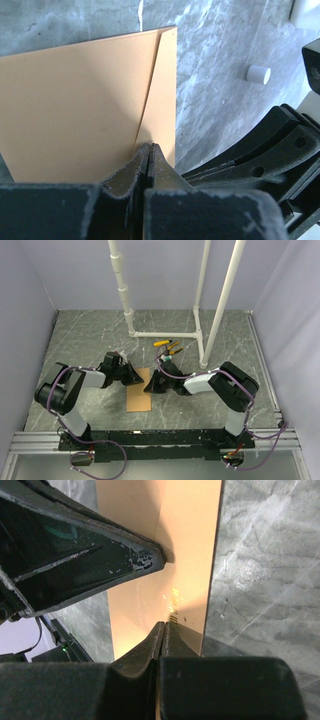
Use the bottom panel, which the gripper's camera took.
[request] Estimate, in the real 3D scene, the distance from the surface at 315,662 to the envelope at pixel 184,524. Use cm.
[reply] 8.9 cm or so.
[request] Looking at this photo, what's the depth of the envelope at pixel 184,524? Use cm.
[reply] 11.5 cm from the camera.
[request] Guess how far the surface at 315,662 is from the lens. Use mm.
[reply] I'd estimate 85 mm.
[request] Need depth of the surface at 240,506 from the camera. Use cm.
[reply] That's 8.9 cm.
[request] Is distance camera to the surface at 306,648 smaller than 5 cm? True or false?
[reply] false
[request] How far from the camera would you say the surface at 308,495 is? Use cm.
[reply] The camera is 6.9 cm from the surface at 308,495.
